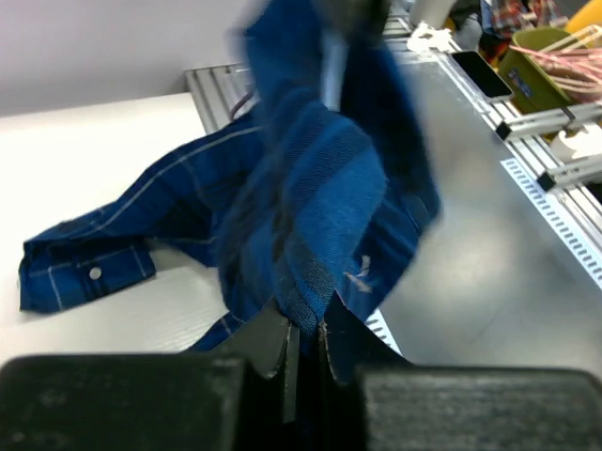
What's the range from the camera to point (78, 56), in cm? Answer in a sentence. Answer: The range from the camera to point (78, 56) is 64.8 centimetres.
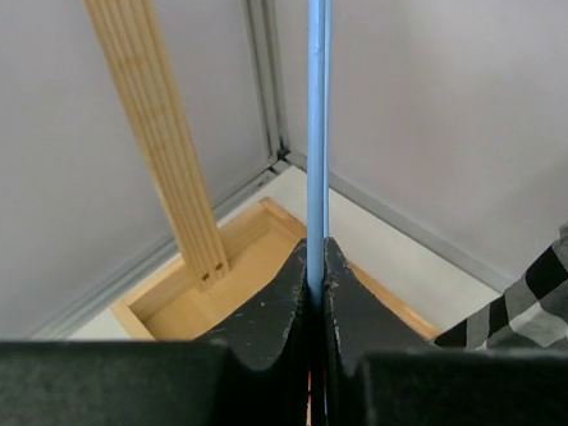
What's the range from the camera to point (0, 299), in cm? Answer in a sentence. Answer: The range from the camera to point (0, 299) is 63.1 centimetres.
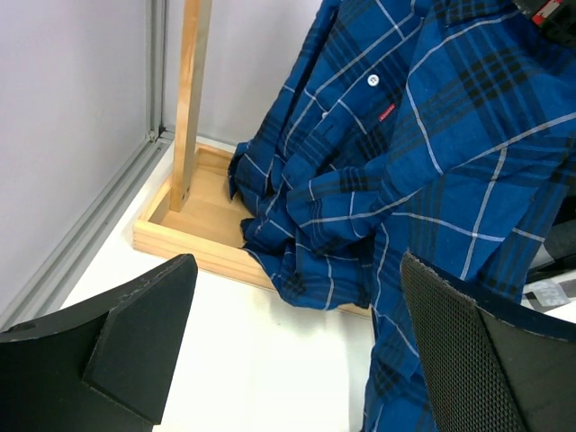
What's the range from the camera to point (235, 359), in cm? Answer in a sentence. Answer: The range from the camera to point (235, 359) is 43.4 centimetres.
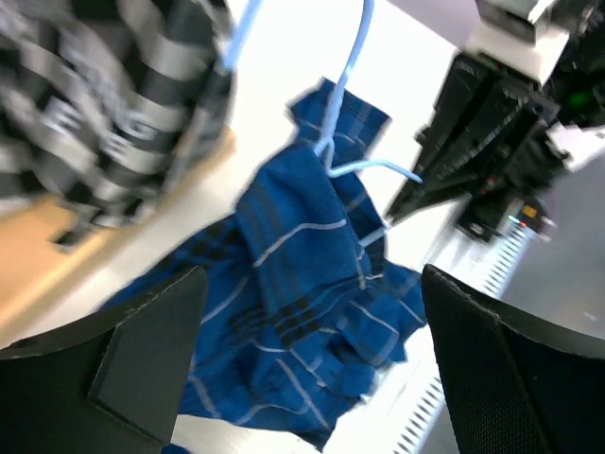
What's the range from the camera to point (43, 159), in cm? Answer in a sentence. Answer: The range from the camera to point (43, 159) is 42.7 centimetres.
